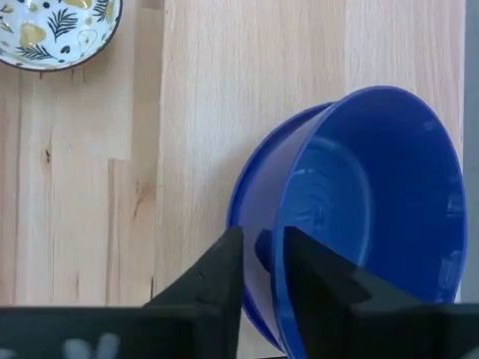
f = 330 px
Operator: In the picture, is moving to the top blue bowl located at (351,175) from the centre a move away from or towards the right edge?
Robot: towards
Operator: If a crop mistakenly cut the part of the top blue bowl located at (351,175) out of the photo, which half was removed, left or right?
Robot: right
